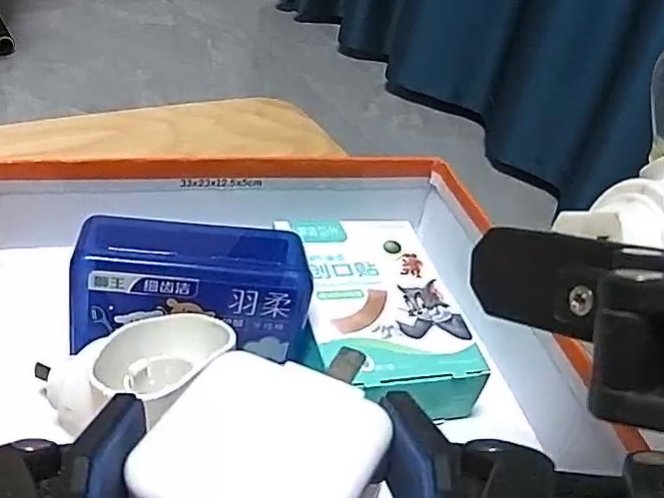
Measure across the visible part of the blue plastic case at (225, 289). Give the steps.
Real span ≈ 8.4 cm
Opposite edges: (70, 283), (310, 293)
Apparent span = √((310 - 70)² + (293 - 283)²) = 240 px
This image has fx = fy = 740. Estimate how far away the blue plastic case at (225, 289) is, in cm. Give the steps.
Depth = focal length × real span / apparent span = 740 × 8.4 / 240 = 25.9 cm
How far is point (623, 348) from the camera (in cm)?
8.3
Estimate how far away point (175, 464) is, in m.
0.119
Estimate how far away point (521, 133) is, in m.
1.147
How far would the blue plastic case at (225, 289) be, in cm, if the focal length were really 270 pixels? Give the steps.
Depth = focal length × real span / apparent span = 270 × 8.4 / 240 = 9.4 cm
